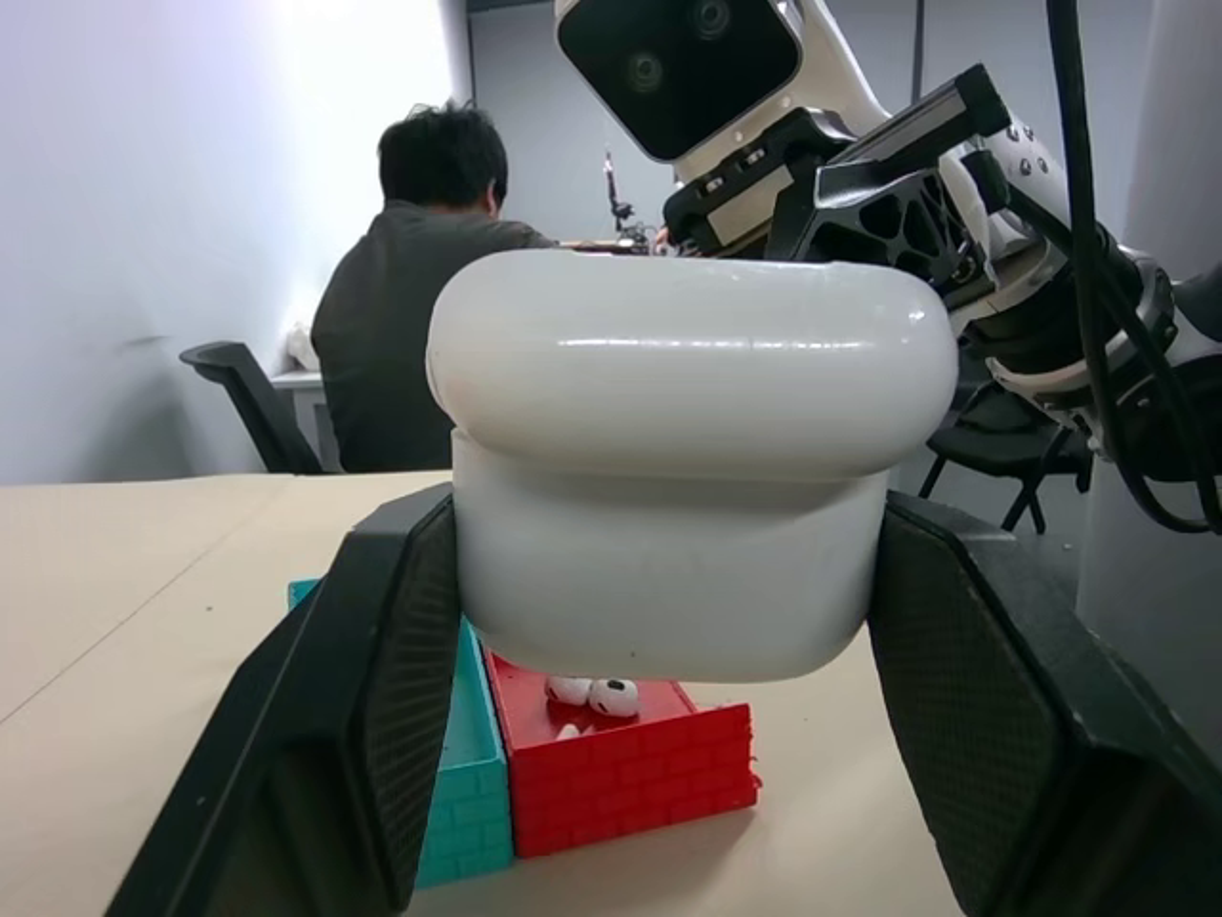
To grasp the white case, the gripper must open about 5.0cm.
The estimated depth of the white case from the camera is 8.0cm.
